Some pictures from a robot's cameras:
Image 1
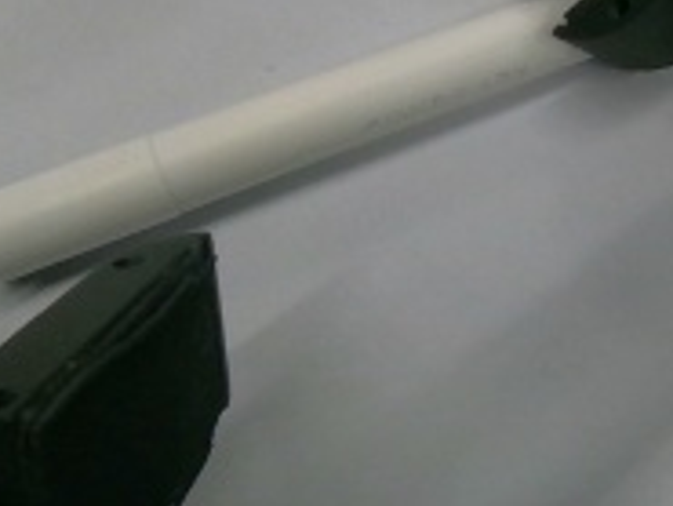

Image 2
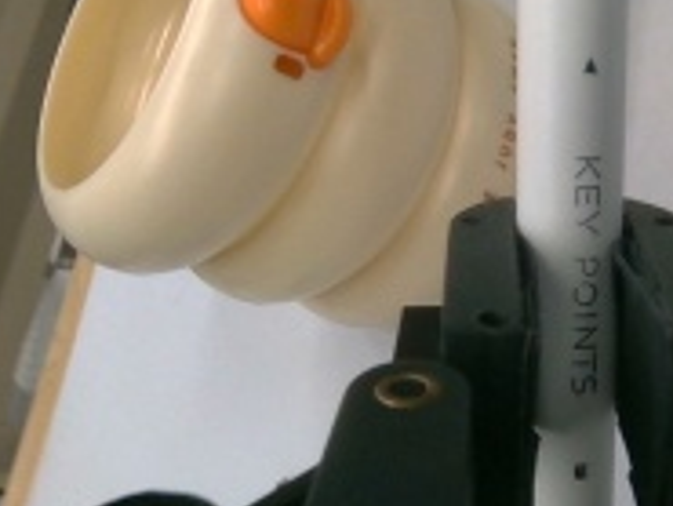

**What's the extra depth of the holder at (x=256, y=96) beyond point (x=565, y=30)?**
Approximately 0.071m.

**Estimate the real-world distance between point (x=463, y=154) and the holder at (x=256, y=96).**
Approximately 0.056m.

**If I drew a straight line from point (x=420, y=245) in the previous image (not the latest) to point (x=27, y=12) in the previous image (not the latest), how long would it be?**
Approximately 0.078m.

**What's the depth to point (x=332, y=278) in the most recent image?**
Approximately 0.192m.

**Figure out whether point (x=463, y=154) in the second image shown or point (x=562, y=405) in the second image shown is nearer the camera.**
Point (x=562, y=405) in the second image shown.

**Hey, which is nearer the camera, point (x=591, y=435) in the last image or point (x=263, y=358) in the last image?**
Point (x=591, y=435) in the last image.

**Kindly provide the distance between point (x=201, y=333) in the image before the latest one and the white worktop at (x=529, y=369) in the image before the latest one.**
Approximately 0.054m.

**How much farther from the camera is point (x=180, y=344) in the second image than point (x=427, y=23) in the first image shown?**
0.209m.

